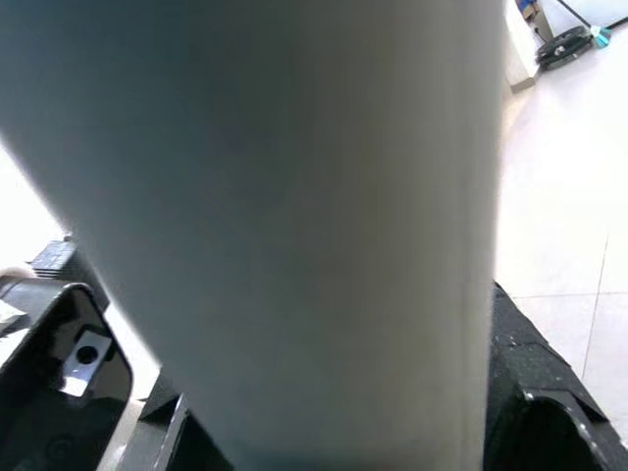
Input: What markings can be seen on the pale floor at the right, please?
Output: Thin straight tile lines
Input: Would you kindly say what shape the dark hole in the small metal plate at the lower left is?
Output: Round
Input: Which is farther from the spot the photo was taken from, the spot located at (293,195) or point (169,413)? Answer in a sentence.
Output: I think point (169,413).
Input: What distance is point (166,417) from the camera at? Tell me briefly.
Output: About 2.4 in from the camera.
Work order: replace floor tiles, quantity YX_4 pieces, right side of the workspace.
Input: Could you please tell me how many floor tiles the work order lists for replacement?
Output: The work order lists YX_4 pieces.
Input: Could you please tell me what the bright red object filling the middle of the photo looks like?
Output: It's grey, not red, and smooth.
